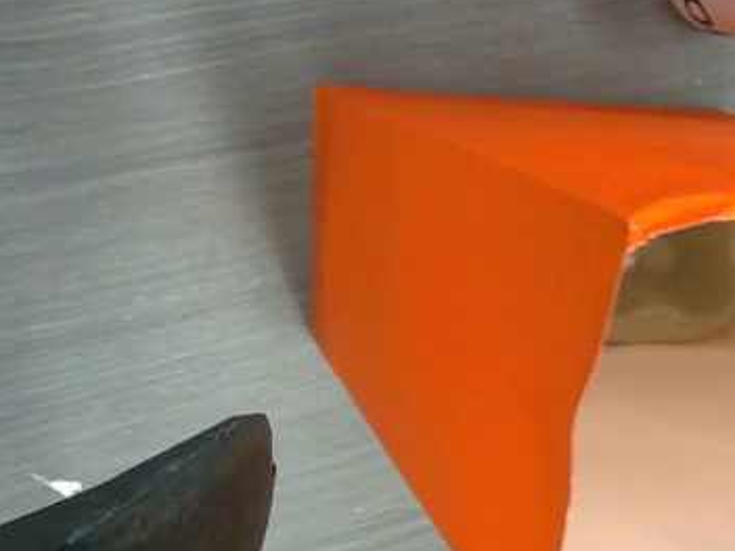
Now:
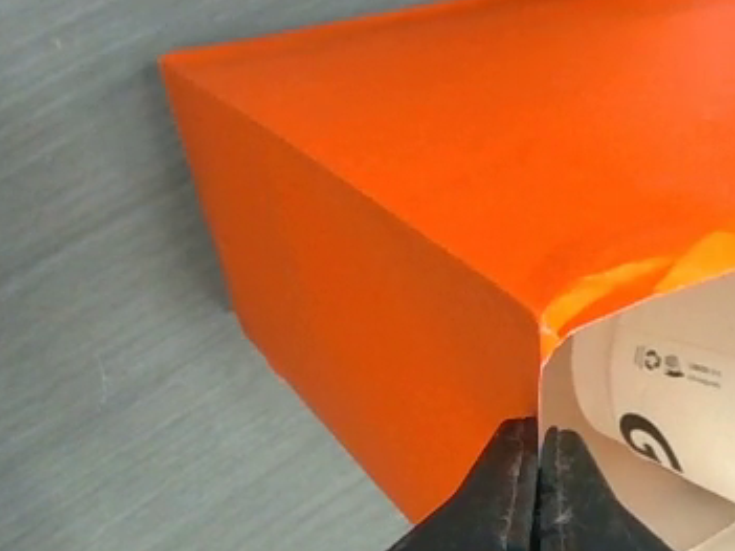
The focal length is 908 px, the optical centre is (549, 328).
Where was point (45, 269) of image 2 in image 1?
[122, 181]
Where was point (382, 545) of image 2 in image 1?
[330, 532]
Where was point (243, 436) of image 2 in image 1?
[243, 392]
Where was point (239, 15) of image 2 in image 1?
[383, 11]
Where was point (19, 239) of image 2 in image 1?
[109, 146]
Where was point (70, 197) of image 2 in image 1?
[169, 124]
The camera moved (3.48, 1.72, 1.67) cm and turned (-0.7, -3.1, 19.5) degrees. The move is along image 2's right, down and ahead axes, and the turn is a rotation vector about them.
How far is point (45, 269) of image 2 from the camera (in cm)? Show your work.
Same point in image 1: (122, 181)
Lens distortion: small
Corrected for the turn = (122, 181) rotated by (0.7, 3.1, -19.5) degrees = (154, 313)
Disparity in x = 154 - 45 = 109 px
Pixels from centre = 154 - 549 = -395 px
Depth = (focal length * move right - pixels from centre * move ahead) / disparity = (908 * 3.48 - (-395) * 1.67) / 109 = (3159.84 - (-659.65)) / 109 = 3819.49 / 109 = 35.0 cm
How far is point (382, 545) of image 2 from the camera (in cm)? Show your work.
Same point in image 1: (330, 532)
Lens distortion: small
Corrected for the turn = (330, 532) rotated by (0.7, 3.1, -19.5) degrees = (458, 571)
Disparity in x = 458 - 382 = 76 px
Pixels from centre = 458 - 549 = -91 px
Depth = (focal length * move right - pixels from centre * move ahead) / disparity = (908 * 3.48 - (-91) * 1.67) / 76 = (3159.84 - (-151.97)) / 76 = 3311.81 / 76 = 43.6 cm
